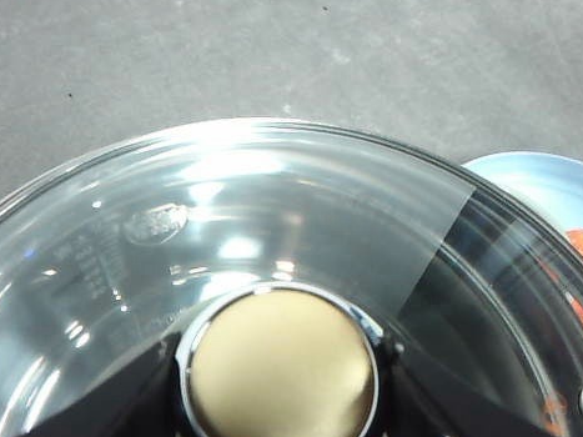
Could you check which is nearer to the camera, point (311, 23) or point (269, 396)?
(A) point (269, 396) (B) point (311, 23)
A

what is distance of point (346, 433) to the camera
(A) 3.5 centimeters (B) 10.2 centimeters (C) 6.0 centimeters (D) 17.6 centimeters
B

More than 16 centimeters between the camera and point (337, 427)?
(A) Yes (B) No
B

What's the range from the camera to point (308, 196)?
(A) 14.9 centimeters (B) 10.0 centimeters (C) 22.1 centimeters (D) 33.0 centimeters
C

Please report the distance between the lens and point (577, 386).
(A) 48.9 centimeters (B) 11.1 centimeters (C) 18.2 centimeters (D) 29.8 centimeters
C

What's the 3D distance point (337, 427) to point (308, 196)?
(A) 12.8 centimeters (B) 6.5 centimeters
A

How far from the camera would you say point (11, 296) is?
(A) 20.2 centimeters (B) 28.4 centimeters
A

